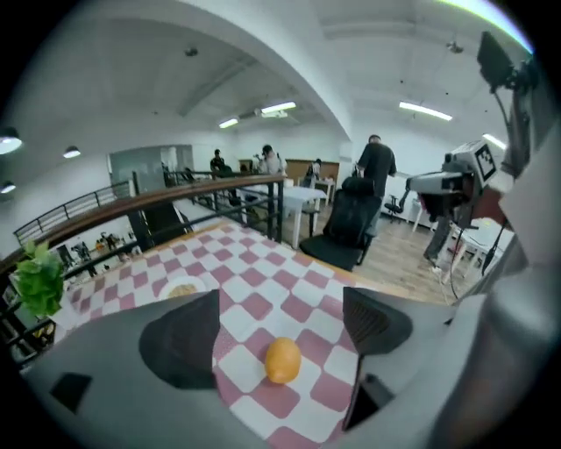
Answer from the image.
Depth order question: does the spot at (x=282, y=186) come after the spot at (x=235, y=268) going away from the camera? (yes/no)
Yes
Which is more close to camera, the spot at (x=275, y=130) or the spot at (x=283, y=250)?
The spot at (x=283, y=250)
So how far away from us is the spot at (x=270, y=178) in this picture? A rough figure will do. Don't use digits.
One hundred twenty-three centimetres
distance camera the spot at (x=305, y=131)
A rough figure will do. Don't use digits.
Four hundred twenty-one centimetres
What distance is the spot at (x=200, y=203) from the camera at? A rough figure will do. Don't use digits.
Three hundred eight centimetres
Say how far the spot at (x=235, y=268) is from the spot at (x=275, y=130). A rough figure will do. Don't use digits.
Five hundred ninety-three centimetres
